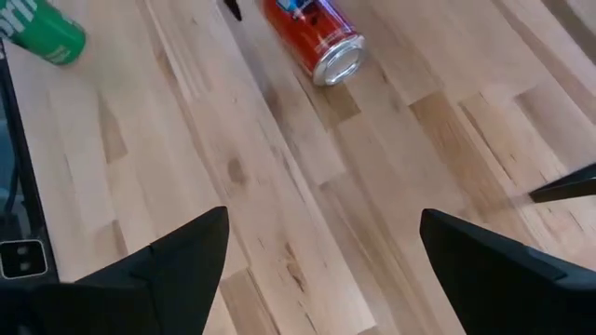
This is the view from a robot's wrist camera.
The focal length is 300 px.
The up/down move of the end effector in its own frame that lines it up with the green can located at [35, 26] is 8.7 cm up.
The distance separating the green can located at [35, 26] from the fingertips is 44.3 cm.
